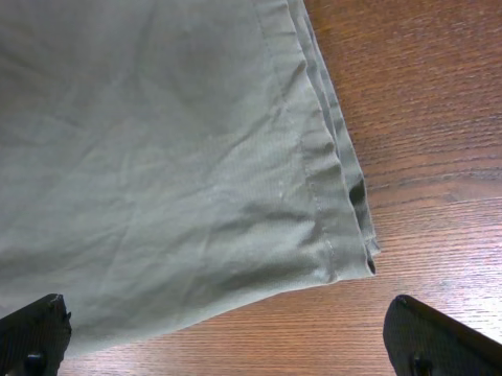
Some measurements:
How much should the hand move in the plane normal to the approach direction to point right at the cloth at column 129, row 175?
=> 69 millimetres to the left; 20 millimetres down
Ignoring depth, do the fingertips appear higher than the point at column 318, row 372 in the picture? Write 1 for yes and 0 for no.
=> 1
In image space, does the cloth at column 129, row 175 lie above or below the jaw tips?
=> above
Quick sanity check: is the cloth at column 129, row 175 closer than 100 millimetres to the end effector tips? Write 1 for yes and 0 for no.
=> 0
